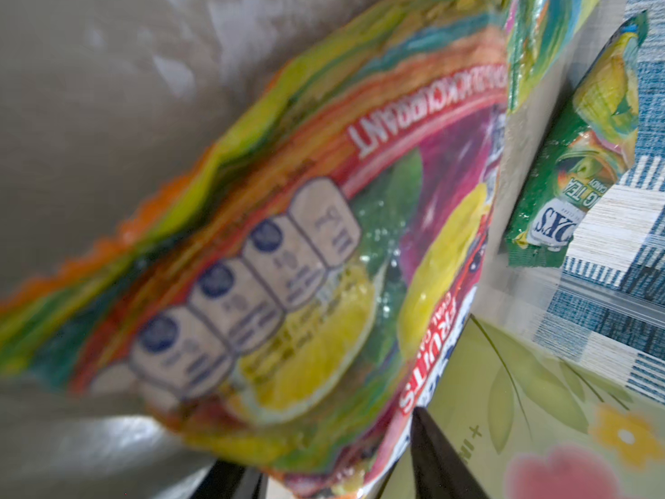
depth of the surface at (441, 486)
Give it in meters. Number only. 0.066
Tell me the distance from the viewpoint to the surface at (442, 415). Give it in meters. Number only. 0.207
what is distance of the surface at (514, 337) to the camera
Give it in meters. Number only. 0.213
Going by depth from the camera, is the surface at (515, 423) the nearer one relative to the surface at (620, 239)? Yes
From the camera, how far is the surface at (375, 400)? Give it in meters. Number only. 0.066
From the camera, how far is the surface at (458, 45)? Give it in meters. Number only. 0.062
